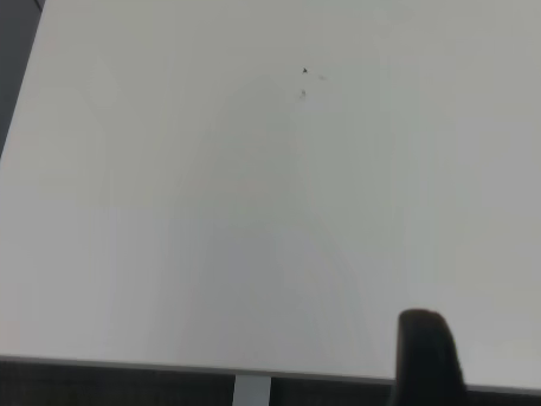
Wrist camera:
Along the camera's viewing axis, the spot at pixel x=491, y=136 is 53.0 cm out.
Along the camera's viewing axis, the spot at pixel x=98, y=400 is 129.4 cm out.
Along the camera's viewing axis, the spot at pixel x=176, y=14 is 60.0 cm out.
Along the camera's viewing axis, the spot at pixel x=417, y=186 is 51.6 cm out.
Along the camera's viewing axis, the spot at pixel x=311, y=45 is 57.8 cm out.
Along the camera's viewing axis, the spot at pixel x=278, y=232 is 50.8 cm out.
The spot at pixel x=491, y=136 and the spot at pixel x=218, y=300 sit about 23.3 cm from each other.
